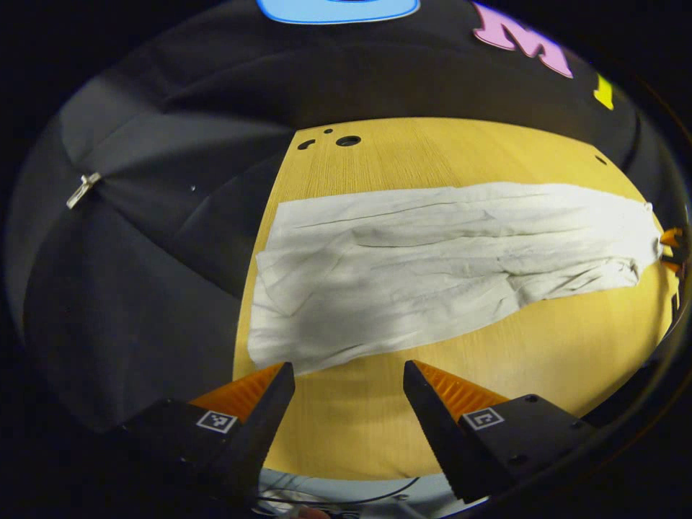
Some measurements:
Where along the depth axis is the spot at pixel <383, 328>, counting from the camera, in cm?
20.3 centimeters
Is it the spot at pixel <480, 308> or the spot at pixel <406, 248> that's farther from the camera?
the spot at pixel <406, 248>
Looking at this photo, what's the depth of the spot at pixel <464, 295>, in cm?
20.6 centimeters
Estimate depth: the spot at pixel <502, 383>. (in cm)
14.6 centimeters
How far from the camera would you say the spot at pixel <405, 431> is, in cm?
14.3 centimeters
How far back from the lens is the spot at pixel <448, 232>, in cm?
25.1 centimeters
